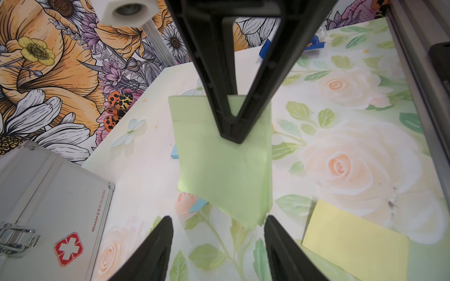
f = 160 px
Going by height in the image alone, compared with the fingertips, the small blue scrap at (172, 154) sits higher.
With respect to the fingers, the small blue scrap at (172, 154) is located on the left.
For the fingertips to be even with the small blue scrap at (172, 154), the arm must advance 21.7 centimetres.
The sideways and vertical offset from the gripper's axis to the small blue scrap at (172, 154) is 10.0 centimetres left and 9.5 centimetres down.
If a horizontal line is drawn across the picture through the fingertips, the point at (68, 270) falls below it.
